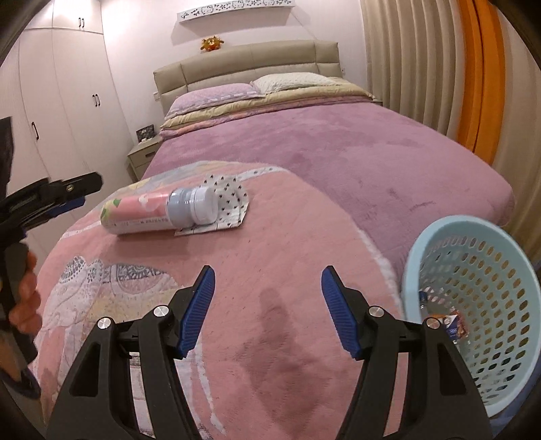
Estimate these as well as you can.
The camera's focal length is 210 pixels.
Is the pink quilt near (270, 270) at a shallower depth than the spotted wrapper near (230, 200)?
Yes.
which is nearer, the point at (111, 98) or the point at (92, 231)
Reply in plain English.
Of the point at (111, 98) and the point at (92, 231), the one in front from the camera's view is the point at (92, 231).
Which is further off, the point at (305, 107) or the point at (214, 344)? Reply in plain English.
Measured from the camera, the farther of the point at (305, 107) and the point at (214, 344) is the point at (305, 107).
